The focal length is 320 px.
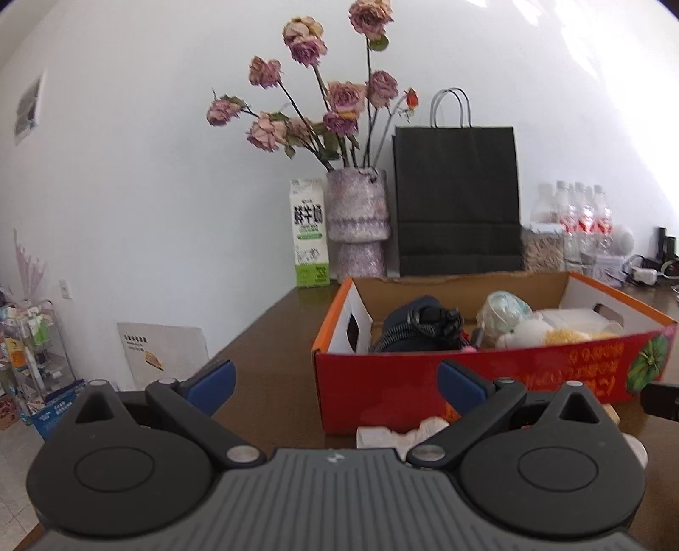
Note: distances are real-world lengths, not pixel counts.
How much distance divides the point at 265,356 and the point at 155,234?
0.719 metres

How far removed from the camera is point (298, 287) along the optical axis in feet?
2.259

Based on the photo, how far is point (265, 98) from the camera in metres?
0.698

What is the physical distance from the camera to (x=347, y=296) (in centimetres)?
35.1

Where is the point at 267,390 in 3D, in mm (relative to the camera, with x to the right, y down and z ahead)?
(-68, 105, 291)

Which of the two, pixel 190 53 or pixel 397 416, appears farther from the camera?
pixel 190 53

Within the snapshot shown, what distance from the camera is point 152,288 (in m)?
0.904

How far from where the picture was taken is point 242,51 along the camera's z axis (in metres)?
0.671

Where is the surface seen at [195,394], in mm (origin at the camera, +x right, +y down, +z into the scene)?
(-50, 40, 100)

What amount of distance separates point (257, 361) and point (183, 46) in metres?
0.970

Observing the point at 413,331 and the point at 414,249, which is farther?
the point at 414,249

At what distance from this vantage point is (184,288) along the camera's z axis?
34.49 inches

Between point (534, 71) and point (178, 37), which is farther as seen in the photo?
point (178, 37)

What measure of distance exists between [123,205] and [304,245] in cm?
69.0

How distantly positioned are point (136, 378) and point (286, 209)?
90.8 cm

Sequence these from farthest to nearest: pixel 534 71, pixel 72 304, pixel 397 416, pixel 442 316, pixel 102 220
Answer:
pixel 72 304, pixel 102 220, pixel 534 71, pixel 442 316, pixel 397 416

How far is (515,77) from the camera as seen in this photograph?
56.5cm

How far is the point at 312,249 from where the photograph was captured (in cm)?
67.2

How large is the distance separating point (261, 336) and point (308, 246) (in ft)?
0.947

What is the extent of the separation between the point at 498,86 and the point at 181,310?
3.547 feet

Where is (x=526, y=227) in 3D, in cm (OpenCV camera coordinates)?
(38.7, -11.4, 55.7)

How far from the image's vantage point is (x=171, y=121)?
0.756 meters

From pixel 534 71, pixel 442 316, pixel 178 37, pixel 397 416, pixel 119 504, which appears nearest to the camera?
pixel 119 504
